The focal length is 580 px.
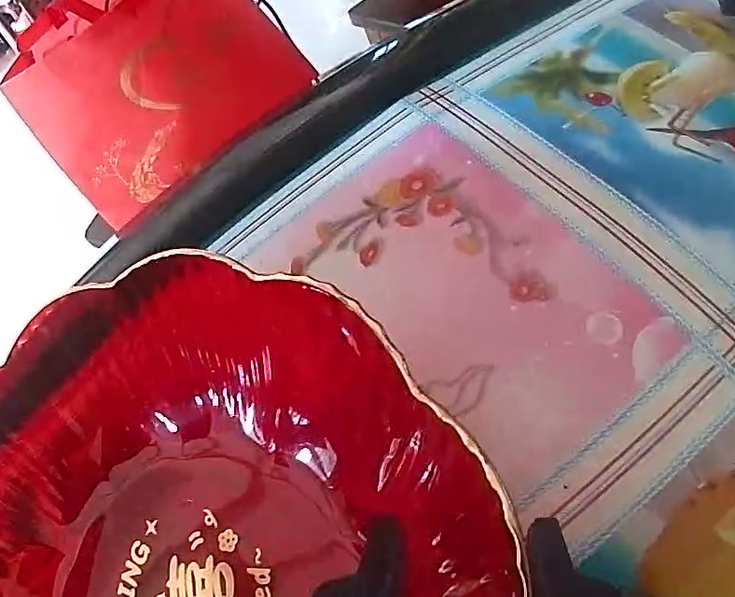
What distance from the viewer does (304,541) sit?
13.9 cm

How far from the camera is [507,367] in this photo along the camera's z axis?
0.484 feet

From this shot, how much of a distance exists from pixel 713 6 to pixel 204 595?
29.9 centimetres

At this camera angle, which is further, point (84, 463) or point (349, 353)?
point (84, 463)

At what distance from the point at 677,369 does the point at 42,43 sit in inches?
23.59

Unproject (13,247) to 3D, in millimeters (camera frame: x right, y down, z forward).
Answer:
(-1183, -210, 1651)

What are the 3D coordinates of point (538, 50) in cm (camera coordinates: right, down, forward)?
(6.4, -10.2, 21.0)

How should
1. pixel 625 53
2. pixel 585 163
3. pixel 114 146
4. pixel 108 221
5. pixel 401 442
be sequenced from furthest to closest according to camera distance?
pixel 108 221 > pixel 114 146 > pixel 625 53 > pixel 585 163 > pixel 401 442

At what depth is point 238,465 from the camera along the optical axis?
157mm

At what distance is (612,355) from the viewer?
13.9cm

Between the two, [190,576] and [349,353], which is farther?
[190,576]

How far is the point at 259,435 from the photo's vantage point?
15.7 centimetres

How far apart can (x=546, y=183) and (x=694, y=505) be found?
10.7 cm

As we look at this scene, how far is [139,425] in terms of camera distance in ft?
0.570

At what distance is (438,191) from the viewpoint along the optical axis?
186 millimetres

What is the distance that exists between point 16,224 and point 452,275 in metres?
2.013

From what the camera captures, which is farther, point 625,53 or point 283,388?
point 625,53

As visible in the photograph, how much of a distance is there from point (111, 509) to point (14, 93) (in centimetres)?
36.6

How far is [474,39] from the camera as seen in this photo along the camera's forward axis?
224mm

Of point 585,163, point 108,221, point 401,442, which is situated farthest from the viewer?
point 108,221

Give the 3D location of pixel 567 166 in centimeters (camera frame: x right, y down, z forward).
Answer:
(6.3, -4.4, 17.5)

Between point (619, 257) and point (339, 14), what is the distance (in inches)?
69.38

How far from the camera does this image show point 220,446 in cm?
16.2
